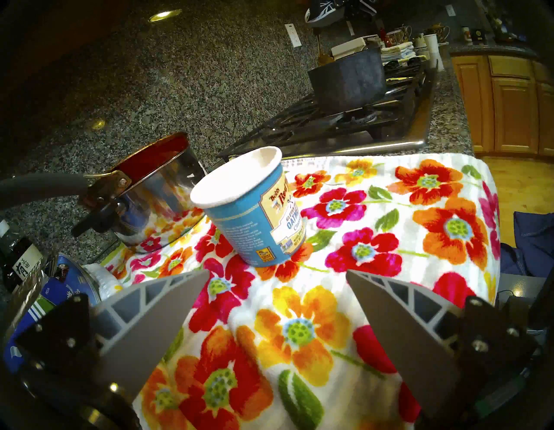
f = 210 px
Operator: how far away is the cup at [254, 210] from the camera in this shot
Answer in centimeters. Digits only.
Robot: 15.3
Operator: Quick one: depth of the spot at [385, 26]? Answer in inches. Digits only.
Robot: 61.2
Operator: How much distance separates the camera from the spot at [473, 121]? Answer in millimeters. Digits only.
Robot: 1172
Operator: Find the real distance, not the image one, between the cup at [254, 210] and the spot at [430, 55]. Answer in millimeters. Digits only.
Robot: 1352
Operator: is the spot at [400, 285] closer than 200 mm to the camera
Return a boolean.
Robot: true
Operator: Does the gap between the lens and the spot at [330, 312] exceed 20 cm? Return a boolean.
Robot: false
